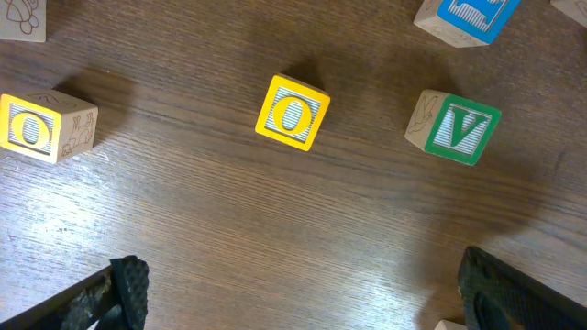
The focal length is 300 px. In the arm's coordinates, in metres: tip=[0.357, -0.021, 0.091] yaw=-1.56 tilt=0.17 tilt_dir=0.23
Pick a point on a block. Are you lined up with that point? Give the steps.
Block: at (296, 104)
Where the gripper would land: (298, 173)
Gap right in the image: about 0.000 m
Gap up in the image: about 0.047 m
Image right, in the arm's axes = (cos(yaw), sin(yaw)) = (cos(-1.56), sin(-1.56)) = (0.011, -1.000)
Image up, in the arm's axes = (-sin(yaw), cos(yaw)) = (1.000, 0.011)
Move = gap right * image right + gap up * image up = 0.000 * (0.011, -1.000) + 0.047 * (1.000, 0.011) = (0.047, 0.001) m
New position = tip + move = (0.357, -0.021) + (0.047, 0.001) = (0.404, -0.020) m
Length of the move = sqrt(0.047^2 + 0.001^2) = 0.047 m
Lined up (within 0.02 m)? 0.047 >= 0.02, so no
